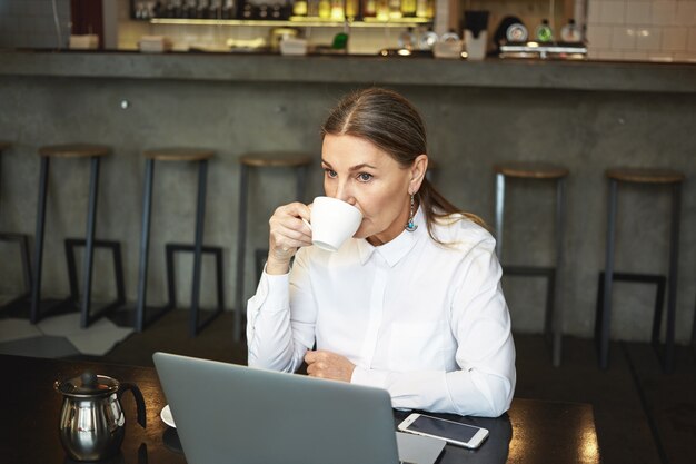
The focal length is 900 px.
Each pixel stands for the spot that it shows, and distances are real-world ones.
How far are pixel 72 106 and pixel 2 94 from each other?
37cm

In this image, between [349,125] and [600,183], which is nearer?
[349,125]

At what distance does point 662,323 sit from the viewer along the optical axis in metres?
4.12

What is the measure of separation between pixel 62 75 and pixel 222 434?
330 cm

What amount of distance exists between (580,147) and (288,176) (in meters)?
1.36

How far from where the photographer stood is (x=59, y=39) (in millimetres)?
5426

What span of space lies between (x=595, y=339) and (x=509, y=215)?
699 mm

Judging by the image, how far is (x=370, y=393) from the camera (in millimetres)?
1025

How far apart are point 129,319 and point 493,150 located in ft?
6.20

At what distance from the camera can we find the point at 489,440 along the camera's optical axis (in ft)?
4.65

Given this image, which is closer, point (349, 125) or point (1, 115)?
point (349, 125)

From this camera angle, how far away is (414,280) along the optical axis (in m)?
1.75

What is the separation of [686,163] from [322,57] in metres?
1.67

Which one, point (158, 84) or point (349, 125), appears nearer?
point (349, 125)

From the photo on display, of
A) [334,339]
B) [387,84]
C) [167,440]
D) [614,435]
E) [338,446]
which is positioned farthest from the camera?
[387,84]

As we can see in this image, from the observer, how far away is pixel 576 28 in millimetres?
4613

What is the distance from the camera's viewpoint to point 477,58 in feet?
13.0

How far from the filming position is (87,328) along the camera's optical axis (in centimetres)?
418

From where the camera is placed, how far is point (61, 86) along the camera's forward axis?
440 cm

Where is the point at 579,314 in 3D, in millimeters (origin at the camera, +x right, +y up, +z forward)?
(1078, -382, 4164)

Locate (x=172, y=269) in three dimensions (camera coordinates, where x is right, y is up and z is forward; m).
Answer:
(-0.88, -0.19, 4.48)

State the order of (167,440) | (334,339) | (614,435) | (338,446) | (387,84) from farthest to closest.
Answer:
(387,84) > (614,435) > (334,339) > (167,440) > (338,446)

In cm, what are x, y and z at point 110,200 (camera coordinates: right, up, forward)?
(-119, 16, 447)
